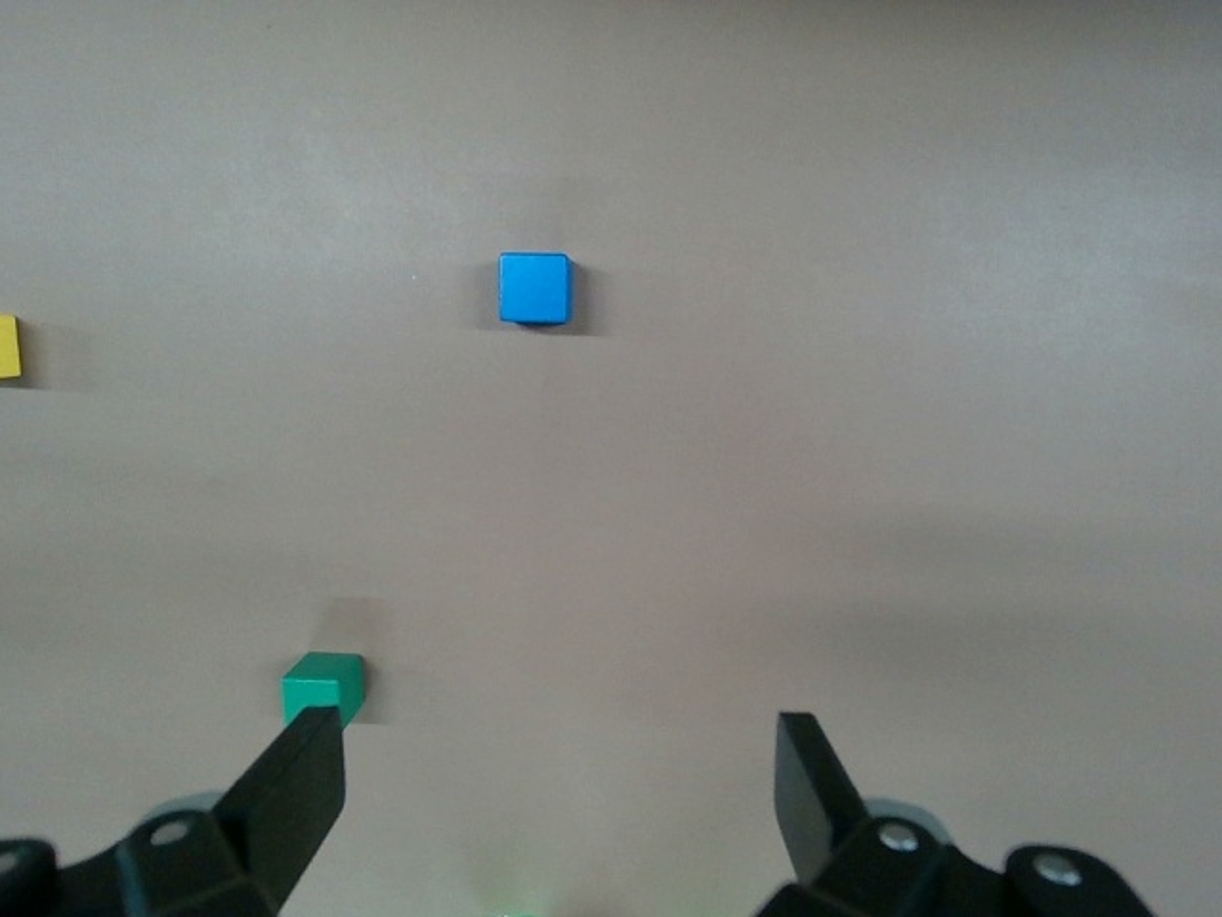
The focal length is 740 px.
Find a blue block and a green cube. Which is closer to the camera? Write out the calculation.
Blue block: pixel (537, 277), depth ≈ 53.3 cm
Green cube: pixel (329, 679), depth ≈ 61.0 cm
Compare the depths: 53.3 < 61.0
Closer: blue block
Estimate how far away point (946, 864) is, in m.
0.10
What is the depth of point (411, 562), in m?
0.63
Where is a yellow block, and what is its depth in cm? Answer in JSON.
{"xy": [10, 354], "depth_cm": 60.2}
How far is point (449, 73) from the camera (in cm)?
55.8
